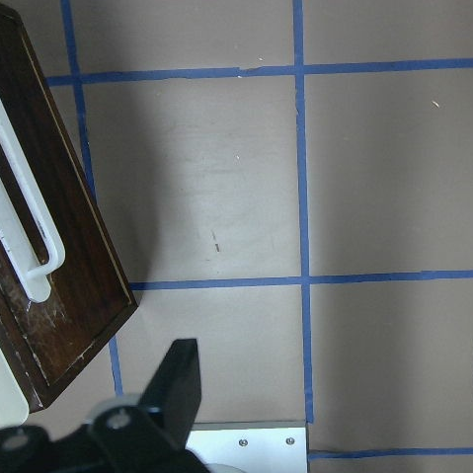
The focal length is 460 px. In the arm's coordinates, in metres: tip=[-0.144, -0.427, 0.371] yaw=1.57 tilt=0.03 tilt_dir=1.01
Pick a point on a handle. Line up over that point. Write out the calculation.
Handle: pixel (32, 273)
Spot straight below the gripper: (314, 197)
Gap right in the picture ≈ -0.222 m
Gap up in the picture ≈ -0.031 m
Picture right, in the arm's axes = (cos(yaw), sin(yaw)) = (cos(1.57), sin(1.57)) = (0.001, 1.000)
Picture up, in the arm's axes = (-sin(yaw), cos(yaw)) = (-1.000, 0.001)
Move = gap right × picture right + gap up × picture up = -0.222 × (0.001, 1.000) + (-0.031) × (-1.000, 0.001) = (0.031, -0.222) m
Target = tip + move = (-0.144, -0.427) + (0.031, -0.222) = (-0.113, -0.649) m
Length of the move = √(0.031² + (-0.222)²) = 0.224 m
Lined up to begin with (within 0.02 m)? 0.224 ≥ 0.02, so no
